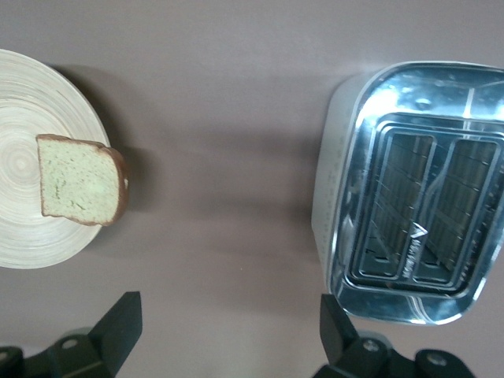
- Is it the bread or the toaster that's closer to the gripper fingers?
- If you compare the bread and the toaster, the one nearest the gripper jaws is the toaster.
